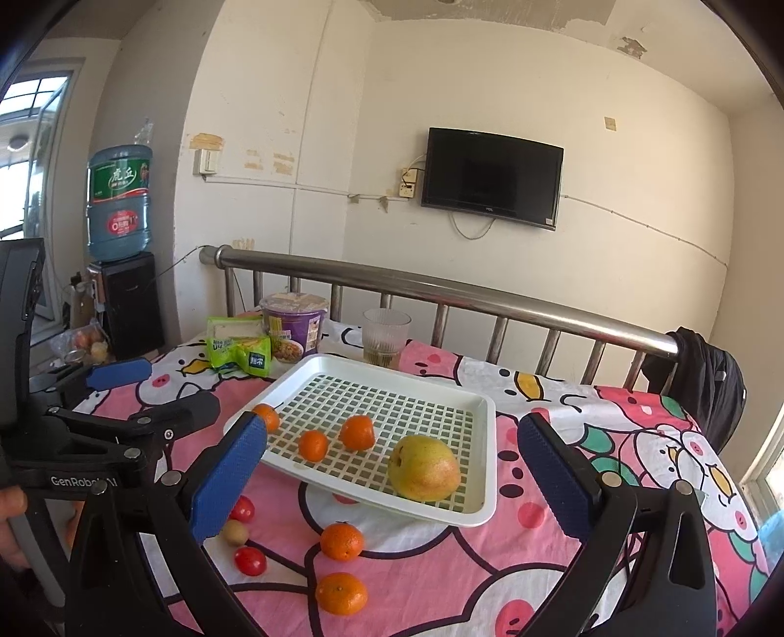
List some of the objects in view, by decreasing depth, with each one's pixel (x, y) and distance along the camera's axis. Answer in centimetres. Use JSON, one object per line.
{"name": "black flat-screen television", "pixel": [500, 176], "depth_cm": 137.8}
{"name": "clear plastic cup", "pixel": [385, 331], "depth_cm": 50.6}
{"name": "green snack package", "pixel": [242, 342], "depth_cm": 46.2}
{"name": "white plastic tray", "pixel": [320, 392], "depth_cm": 45.4}
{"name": "red cherry tomato", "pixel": [243, 510], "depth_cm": 22.5}
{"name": "brown round fruit", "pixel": [339, 541], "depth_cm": 20.8}
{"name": "brown round fruit", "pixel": [234, 532], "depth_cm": 20.0}
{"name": "red cherry tomato", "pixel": [250, 561], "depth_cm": 17.5}

